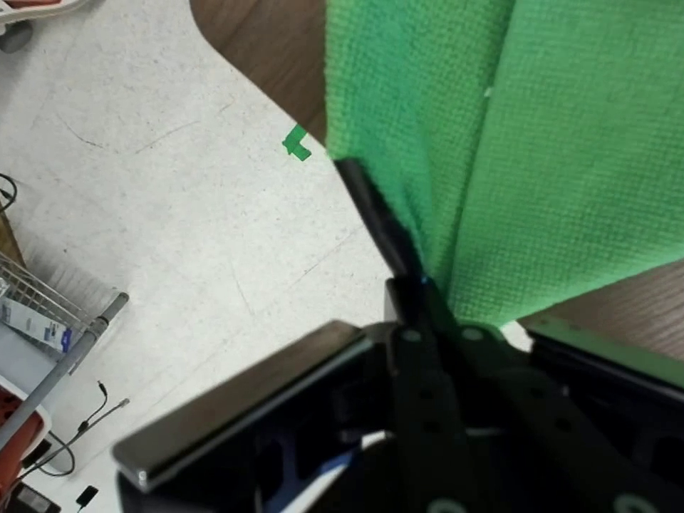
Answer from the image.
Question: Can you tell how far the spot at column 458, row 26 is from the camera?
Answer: Around 14.5 cm

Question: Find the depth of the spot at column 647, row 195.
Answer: Around 14.8 cm

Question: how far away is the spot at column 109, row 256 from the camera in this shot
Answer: Around 120.6 cm

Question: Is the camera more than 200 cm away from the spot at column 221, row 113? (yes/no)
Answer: No

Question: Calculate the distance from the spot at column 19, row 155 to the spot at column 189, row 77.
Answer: Around 45.3 cm

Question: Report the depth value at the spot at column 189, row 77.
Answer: Around 92.9 cm

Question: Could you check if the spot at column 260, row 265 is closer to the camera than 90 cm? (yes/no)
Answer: No

